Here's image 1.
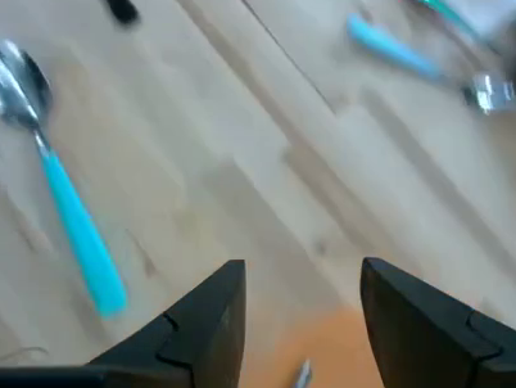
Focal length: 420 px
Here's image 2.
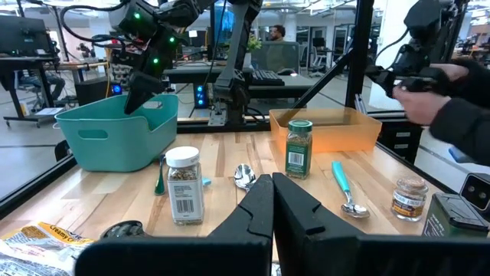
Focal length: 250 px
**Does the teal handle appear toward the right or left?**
right

